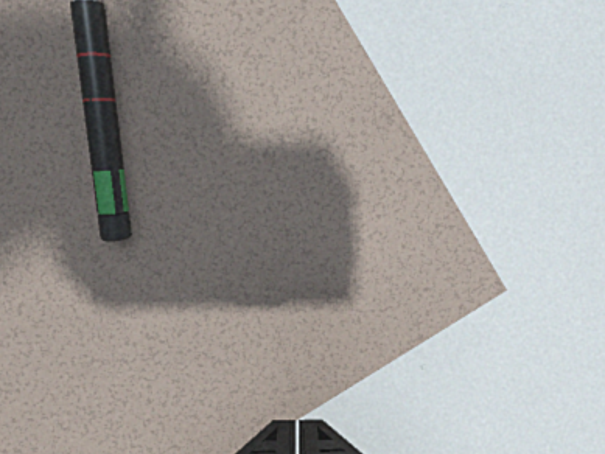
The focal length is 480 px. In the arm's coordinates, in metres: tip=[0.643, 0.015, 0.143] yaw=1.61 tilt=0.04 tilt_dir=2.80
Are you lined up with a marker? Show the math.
Marker: pixel (98, 103)
Spot straight below the gripper: (294, 338)
Error right in the image ~ -0.070 m
Error up in the image ~ 0.096 m
Image right, in the arm's axes = (cos(yaw), sin(yaw)) = (cos(1.61), sin(1.61)) = (-0.039, 0.999)
Image up, in the arm's axes = (-sin(yaw), cos(yaw)) = (-0.999, -0.039)
Move = error right * image right + error up * image up = -0.070 * (-0.039, 0.999) + 0.096 * (-0.999, -0.039) = (-0.093, -0.074) m
Target = tip + move = (0.643, 0.015) + (-0.093, -0.074) = (0.550, -0.059) m
Length of the move = sqrt((-0.093)**2 + (-0.074)**2) = 0.119 m
Lined up (within 0.02 m)? 0.119 >= 0.02, so no
